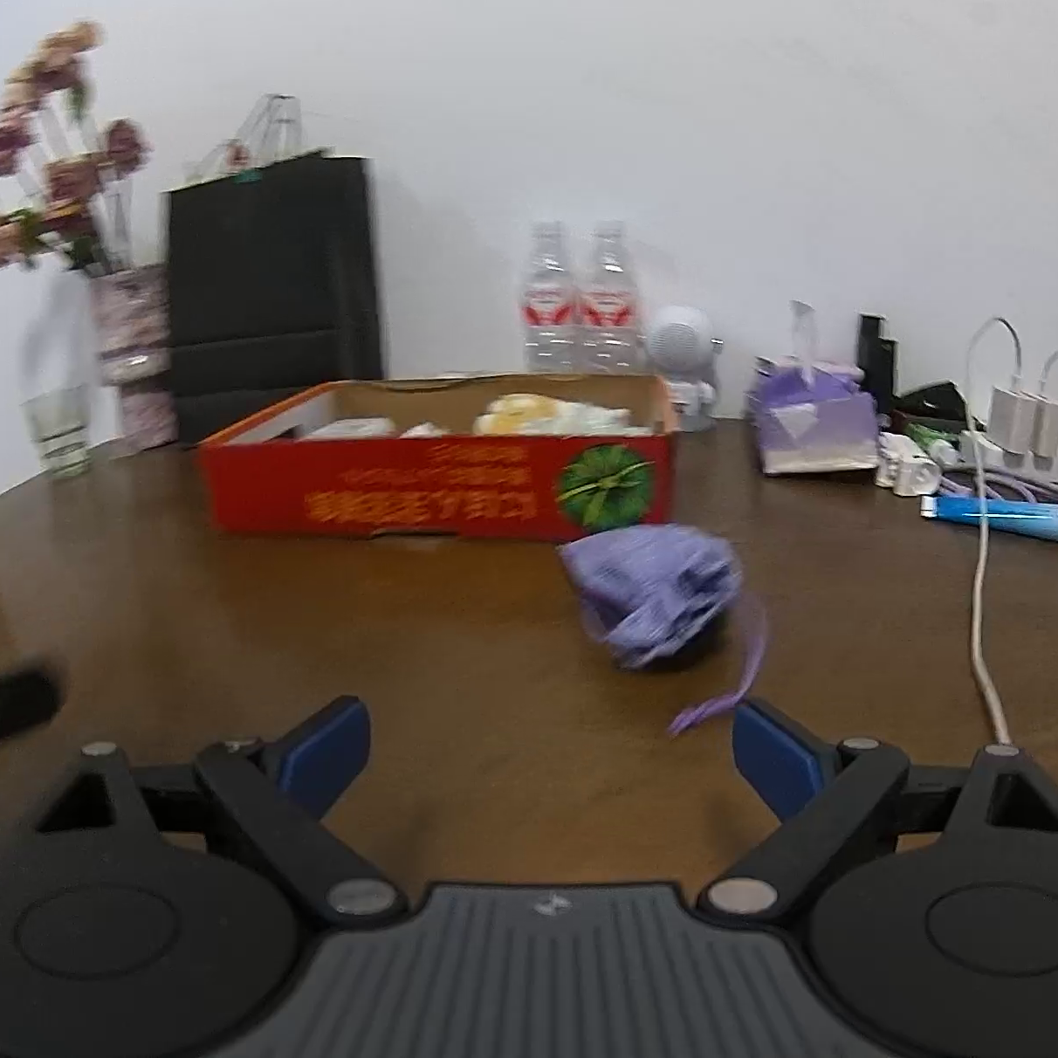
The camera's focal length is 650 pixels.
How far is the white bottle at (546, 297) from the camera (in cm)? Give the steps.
Physical size ≈ 6.0 cm
Endpoints: (521, 299), (577, 296)
Size in the image = sqrt((577 - 521)^2 + (299 - 296)^2) = 56 px
Depth = focal length * physical size / size in the image = 650 * 6.0 / 56 = 69.6 cm
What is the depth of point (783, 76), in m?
0.55
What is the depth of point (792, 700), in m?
0.26
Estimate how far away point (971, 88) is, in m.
0.51
